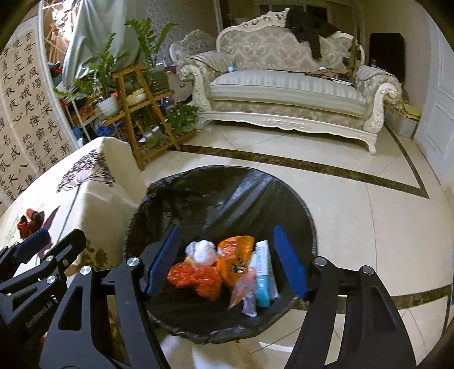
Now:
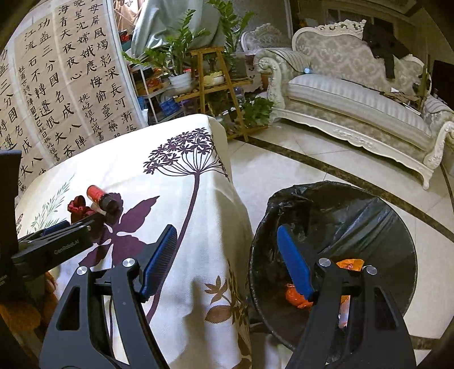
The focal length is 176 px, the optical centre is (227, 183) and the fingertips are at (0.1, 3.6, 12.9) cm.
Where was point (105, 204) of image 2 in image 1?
[33, 217]
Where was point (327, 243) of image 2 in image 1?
[208, 225]
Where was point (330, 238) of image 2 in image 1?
[212, 220]
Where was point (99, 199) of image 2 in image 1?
[31, 215]
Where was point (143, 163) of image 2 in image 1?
[57, 185]
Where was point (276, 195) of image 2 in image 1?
[147, 190]
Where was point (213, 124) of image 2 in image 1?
[110, 143]
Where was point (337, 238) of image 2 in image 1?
[218, 218]
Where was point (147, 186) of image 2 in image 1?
[56, 201]
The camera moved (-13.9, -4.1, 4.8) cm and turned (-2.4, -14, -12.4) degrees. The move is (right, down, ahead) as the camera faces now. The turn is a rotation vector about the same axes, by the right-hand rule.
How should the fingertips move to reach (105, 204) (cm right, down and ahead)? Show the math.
Same point in image 1: (33, 217)
Lens distortion: too large to triangulate
Estimated depth: about 17.3 cm
Right of the camera: about -14.7 cm
Down from the camera: about 2.6 cm
Offset = (right, down, depth) - fingertips = (-14.7, 2.6, 17.3) - (0.1, 3.6, 12.9) = (-14.8, -1.0, 4.4) cm
Between the fingers? no
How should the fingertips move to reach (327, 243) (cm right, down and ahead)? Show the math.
Same point in image 1: (208, 225)
Lens distortion: too large to triangulate
Estimated depth: about 23.8 cm
Right of the camera: about 16.1 cm
Down from the camera: about 9.7 cm
Offset = (right, down, depth) - fingertips = (16.1, 9.7, 23.8) - (0.1, 3.6, 12.9) = (16.0, 6.1, 10.9) cm
Between the fingers? no
